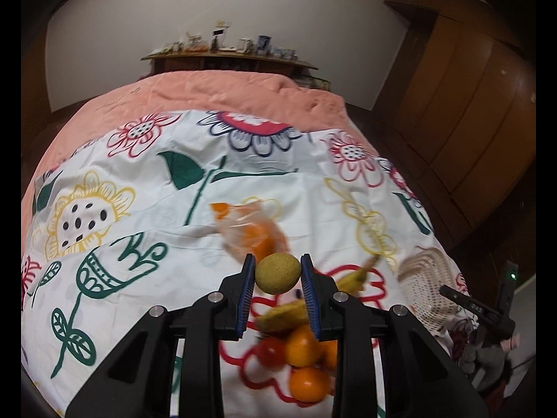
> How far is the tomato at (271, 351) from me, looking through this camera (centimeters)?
13.7 centimeters.
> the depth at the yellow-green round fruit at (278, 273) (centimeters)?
10.4 centimeters.
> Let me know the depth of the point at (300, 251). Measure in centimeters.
23.2 centimeters.
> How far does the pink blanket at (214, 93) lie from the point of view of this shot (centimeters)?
65.7 centimeters.
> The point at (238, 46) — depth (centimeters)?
166.7 centimeters.
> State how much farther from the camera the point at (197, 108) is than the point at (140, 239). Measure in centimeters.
42.4 centimeters.
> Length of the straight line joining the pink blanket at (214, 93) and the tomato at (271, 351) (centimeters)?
81.7 centimeters.
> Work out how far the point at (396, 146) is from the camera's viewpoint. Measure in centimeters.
191.8 centimeters.
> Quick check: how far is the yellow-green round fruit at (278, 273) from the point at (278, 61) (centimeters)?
231.8 centimeters.
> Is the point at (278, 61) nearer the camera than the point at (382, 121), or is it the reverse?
The point at (278, 61).
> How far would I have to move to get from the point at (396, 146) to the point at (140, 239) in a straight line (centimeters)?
245.3 centimeters.
